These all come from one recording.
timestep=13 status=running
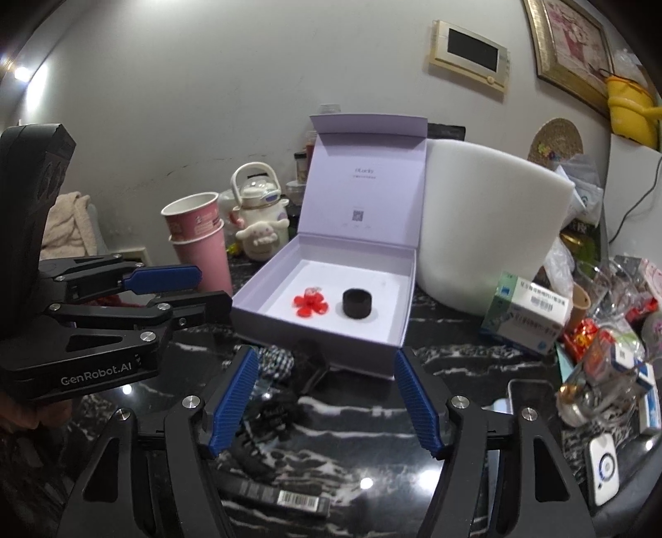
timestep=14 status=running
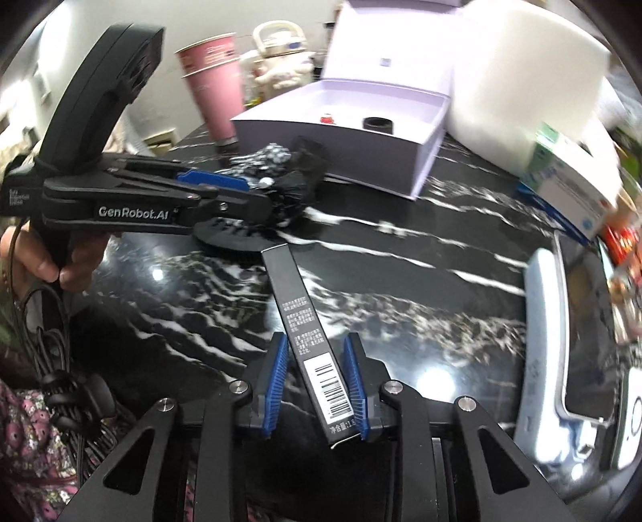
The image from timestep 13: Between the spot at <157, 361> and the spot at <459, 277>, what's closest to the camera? the spot at <157, 361>
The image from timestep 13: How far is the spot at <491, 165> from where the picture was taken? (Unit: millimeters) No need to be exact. around 244 mm
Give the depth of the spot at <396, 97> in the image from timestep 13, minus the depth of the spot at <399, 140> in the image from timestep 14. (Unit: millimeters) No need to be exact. 332 mm
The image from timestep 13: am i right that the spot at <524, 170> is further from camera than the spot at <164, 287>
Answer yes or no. yes
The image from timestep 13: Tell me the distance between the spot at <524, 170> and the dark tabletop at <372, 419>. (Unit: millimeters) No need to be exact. around 331 mm
